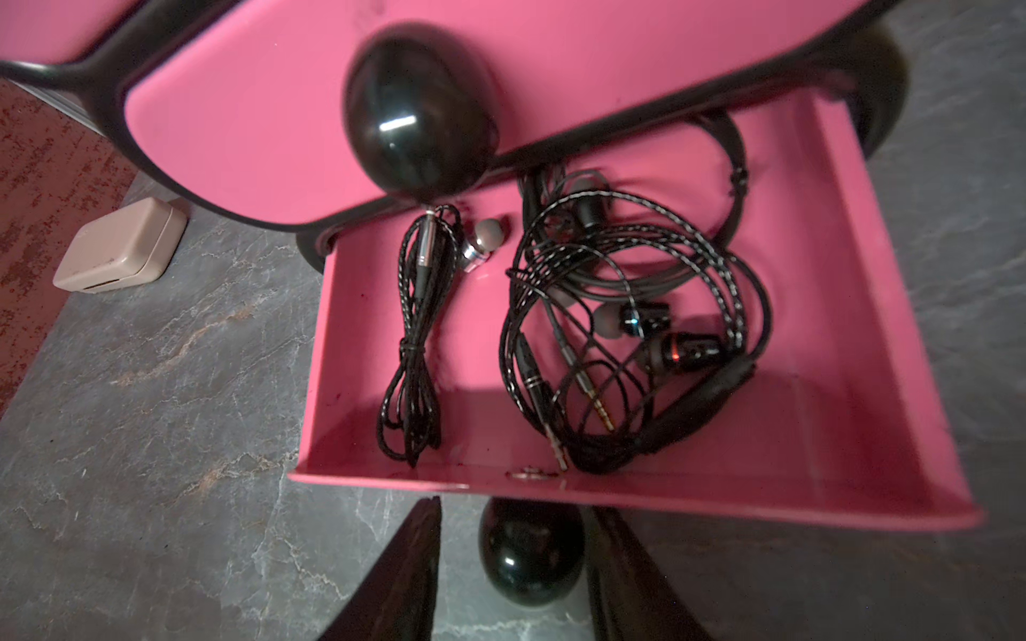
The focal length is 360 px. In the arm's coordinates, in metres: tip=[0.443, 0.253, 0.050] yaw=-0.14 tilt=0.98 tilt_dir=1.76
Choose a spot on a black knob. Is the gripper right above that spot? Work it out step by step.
Black knob: at (422, 132)
Going straight down, the gripper lands at: (514, 518)
Gap right in the image: about 0.014 m (as if seen from straight overhead; perspective puts the point's pixel left of the landing spot)
Gap up in the image: about 0.059 m
Image right, in the arm's axes = (cos(yaw), sin(yaw)) = (cos(-0.14), sin(-0.14)) = (0.990, -0.140)
Image up, in the arm's axes = (-sin(yaw), cos(yaw)) = (0.140, 0.990)
Move = gap right * image right + gap up * image up = 0.014 * (0.990, -0.140) + 0.059 * (0.140, 0.990) = (0.022, 0.056) m
Target = tip + move = (0.443, 0.253) + (0.022, 0.056) = (0.465, 0.309) m
Distance to move = sqrt(0.022^2 + 0.056^2) = 0.060 m
Lined up (within 0.02 m)? 0.060 >= 0.02, so no
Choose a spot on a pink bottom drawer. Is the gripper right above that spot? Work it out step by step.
Pink bottom drawer: at (828, 446)
Going straight down, the gripper lands at: (514, 518)
Gap right in the image: about 0.078 m
Gap up in the image: about 0.016 m
Image right, in the arm's axes = (cos(yaw), sin(yaw)) = (cos(-0.14), sin(-0.14)) = (0.990, -0.140)
Image up, in the arm's axes = (-sin(yaw), cos(yaw)) = (0.140, 0.990)
Move = gap right * image right + gap up * image up = 0.078 * (0.990, -0.140) + 0.016 * (0.140, 0.990) = (0.079, 0.005) m
Target = tip + move = (0.443, 0.253) + (0.079, 0.005) = (0.522, 0.258) m
Distance to move = sqrt(0.079^2 + 0.005^2) = 0.079 m
Lined up (within 0.02 m)? 0.079 >= 0.02, so no
